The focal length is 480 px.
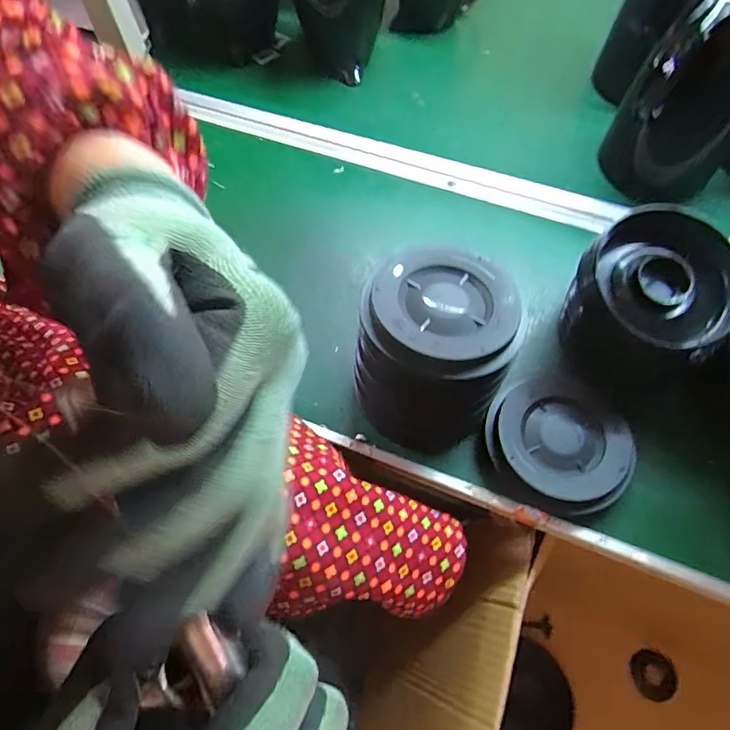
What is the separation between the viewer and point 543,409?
0.418 m

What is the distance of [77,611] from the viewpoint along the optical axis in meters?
0.179

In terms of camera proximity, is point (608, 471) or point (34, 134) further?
point (608, 471)

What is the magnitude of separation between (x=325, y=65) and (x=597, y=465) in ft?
2.150

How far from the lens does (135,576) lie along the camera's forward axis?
122 mm

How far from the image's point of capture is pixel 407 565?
318mm

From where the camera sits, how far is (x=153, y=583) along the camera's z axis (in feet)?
0.407

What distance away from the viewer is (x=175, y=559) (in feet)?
0.416

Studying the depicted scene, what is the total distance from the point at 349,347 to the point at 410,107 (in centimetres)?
37.1

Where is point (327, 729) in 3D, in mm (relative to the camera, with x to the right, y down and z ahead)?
(-13, 131, 172)

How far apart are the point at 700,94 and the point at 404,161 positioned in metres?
0.309

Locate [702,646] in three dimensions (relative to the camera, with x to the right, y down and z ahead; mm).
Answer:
(462, 386, 654)

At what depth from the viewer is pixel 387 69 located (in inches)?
26.32

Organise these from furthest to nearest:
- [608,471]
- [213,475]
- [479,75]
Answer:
[479,75]
[608,471]
[213,475]

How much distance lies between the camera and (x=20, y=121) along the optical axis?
0.182 m

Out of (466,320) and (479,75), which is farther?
(479,75)

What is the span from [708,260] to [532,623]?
1.817 feet

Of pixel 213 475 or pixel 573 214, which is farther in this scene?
pixel 573 214

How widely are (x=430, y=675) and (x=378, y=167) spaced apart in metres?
0.549

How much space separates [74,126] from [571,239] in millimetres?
486

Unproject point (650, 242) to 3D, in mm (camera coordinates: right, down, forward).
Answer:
(242, -104, 406)

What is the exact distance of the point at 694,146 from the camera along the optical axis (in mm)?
531

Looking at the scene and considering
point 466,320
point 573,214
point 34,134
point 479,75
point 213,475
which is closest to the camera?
point 213,475
